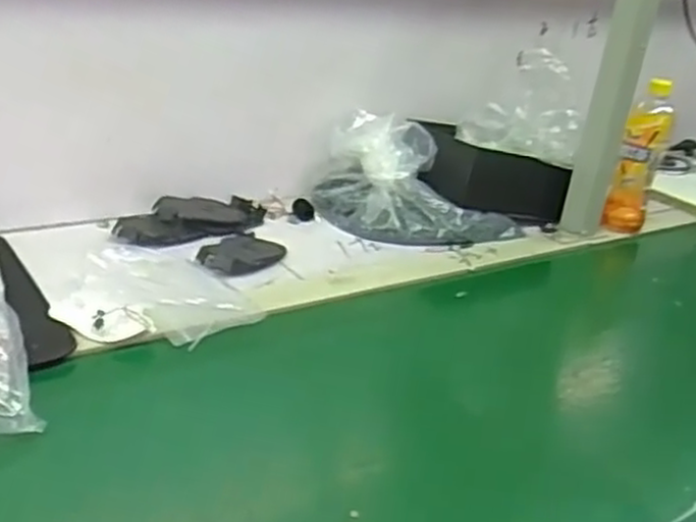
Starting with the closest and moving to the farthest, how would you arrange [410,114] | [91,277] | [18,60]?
[91,277] < [18,60] < [410,114]

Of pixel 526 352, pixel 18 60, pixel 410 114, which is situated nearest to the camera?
pixel 18 60

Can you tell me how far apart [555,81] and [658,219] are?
0.29 metres

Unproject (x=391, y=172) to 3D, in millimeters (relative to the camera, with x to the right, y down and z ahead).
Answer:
(59, -119, 1041)

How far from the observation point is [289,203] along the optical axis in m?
1.05

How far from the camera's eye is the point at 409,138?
1.08 m

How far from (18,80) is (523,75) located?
2.332 feet

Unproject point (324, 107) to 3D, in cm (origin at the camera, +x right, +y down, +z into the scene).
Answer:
(-3.3, -21.9, 109.8)

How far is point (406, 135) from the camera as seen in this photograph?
1081 millimetres

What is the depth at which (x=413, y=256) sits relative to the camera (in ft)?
3.16

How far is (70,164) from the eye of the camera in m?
0.99

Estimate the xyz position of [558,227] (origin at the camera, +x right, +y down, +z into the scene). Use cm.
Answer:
(30.0, -4.7, 109.0)

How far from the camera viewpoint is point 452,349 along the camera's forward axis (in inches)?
39.53

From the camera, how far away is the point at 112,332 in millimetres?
695

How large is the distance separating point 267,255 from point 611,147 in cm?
49.3

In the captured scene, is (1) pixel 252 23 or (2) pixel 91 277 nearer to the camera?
(2) pixel 91 277

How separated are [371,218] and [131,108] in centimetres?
34.6

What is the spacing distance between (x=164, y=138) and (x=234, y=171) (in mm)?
104

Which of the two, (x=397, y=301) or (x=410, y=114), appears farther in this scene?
(x=410, y=114)

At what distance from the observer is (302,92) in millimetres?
1089

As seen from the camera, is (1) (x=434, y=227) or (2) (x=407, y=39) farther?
(2) (x=407, y=39)

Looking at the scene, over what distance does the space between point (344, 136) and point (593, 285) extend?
0.42 meters

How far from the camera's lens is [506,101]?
115.1cm
